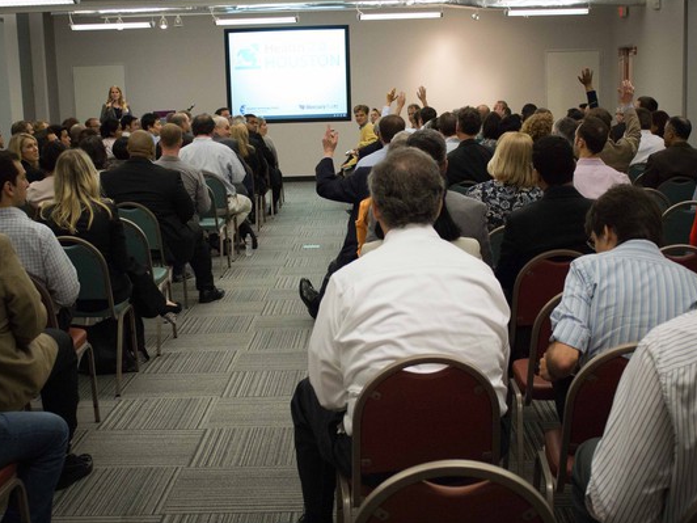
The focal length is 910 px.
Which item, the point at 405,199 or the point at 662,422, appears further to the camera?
the point at 405,199

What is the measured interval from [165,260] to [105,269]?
169 centimetres

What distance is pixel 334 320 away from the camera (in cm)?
240

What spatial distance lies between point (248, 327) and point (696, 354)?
480 cm

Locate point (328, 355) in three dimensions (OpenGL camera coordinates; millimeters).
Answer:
(-54, -252, -2422)

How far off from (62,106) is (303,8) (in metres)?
6.26

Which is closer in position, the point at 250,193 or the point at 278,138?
the point at 250,193

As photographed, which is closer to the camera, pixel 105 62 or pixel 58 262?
pixel 58 262

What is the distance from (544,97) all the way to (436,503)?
15.8 meters

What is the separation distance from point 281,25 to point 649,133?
9030 millimetres

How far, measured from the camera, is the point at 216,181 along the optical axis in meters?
7.97

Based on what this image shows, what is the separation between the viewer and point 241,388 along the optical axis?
16.2 feet

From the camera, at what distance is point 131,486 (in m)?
3.69

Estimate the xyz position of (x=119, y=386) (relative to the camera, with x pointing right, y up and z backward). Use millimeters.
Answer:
(-1226, -667, -4855)

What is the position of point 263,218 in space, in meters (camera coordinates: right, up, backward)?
(-1.07, 0.55, -11.49)

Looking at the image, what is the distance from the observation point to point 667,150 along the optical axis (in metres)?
6.88

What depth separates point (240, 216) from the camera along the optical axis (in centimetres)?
873

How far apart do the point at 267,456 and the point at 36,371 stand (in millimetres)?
1227

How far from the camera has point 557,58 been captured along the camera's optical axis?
1655cm

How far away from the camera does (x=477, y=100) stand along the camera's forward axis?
1673 centimetres

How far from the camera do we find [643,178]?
7.09 m

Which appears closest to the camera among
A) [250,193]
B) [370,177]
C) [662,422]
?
[662,422]

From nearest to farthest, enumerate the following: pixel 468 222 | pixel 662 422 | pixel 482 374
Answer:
1. pixel 662 422
2. pixel 482 374
3. pixel 468 222
